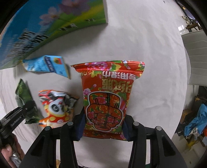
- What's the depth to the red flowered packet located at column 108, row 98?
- Approximately 7.6 cm.
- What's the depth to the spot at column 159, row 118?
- Approximately 11.5 cm.
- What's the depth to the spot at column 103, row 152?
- Approximately 13.6 cm.
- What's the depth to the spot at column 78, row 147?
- Approximately 13.9 cm.
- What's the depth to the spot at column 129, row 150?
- Approximately 13.0 cm.
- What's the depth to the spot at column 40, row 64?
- Approximately 10.4 cm.
